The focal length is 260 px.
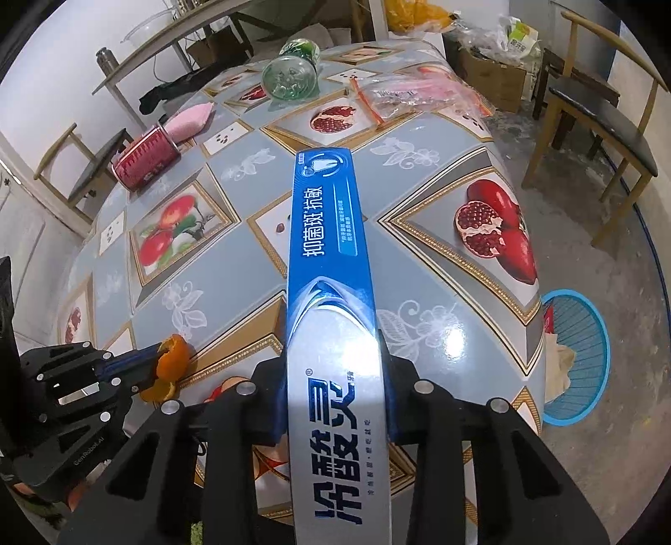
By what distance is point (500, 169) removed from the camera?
169 mm

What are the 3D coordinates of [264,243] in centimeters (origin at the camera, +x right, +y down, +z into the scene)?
(-4.9, -2.4, 18.1)

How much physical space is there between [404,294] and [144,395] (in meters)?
0.190

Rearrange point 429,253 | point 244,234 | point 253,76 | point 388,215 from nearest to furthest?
point 429,253 → point 388,215 → point 244,234 → point 253,76

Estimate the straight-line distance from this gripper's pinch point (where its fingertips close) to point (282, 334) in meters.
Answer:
0.036

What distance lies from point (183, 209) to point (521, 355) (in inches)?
11.91

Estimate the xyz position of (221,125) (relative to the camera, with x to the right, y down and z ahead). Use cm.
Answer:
(-16.2, -22.1, 30.4)

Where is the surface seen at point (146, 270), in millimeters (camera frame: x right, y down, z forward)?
(-178, -7, 202)

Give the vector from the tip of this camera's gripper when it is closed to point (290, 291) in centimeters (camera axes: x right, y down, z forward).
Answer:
(-1.8, -3.1, -2.7)

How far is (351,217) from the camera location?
116 mm

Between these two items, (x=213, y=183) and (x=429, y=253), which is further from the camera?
(x=213, y=183)

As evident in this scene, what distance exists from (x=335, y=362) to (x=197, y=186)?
24.7 centimetres

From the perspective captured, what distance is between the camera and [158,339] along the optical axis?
0.540 ft

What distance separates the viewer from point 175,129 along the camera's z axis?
297 mm

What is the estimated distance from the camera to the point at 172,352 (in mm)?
134

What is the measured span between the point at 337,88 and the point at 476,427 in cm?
37.8

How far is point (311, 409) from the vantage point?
7.8 cm

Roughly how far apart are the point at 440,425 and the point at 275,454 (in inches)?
3.96

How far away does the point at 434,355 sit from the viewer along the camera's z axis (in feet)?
0.394

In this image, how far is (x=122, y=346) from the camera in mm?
170

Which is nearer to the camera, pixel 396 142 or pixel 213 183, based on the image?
pixel 396 142

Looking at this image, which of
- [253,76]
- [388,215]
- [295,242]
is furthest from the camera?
[253,76]

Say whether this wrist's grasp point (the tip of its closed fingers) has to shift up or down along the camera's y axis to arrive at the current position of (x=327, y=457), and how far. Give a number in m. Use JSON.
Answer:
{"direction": "down", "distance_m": 0.022}

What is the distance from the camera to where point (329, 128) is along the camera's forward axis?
0.235m

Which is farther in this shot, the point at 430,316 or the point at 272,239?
the point at 272,239

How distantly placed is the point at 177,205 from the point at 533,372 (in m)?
0.333

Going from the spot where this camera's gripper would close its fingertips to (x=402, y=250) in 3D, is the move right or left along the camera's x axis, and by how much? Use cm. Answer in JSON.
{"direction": "right", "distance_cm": 4.1}
